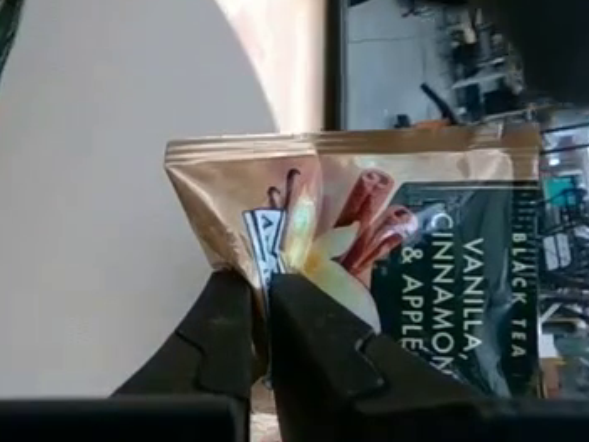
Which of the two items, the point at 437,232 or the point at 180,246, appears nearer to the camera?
the point at 437,232

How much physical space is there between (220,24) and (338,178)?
300 mm

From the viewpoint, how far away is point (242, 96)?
0.394 m

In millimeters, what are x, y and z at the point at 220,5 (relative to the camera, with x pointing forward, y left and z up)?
(383, 54, 156)

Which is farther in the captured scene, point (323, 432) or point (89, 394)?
point (89, 394)

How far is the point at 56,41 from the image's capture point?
0.234 meters

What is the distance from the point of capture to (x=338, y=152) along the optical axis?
0.384ft

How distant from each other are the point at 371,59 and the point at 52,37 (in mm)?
3410

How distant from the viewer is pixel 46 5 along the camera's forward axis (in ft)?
0.755

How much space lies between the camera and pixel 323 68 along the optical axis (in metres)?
0.565

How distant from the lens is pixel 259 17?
44.1 centimetres

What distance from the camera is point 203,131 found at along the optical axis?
341 mm

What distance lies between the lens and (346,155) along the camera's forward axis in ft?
0.386

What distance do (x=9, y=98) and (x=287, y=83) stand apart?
29.8cm

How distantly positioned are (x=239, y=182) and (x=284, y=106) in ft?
1.206

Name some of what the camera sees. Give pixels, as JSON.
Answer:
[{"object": "tea packet", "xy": [403, 261]}]

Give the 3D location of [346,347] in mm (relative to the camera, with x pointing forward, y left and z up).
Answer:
(73, -6, -16)

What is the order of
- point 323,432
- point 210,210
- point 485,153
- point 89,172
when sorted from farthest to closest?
point 89,172 → point 485,153 → point 210,210 → point 323,432
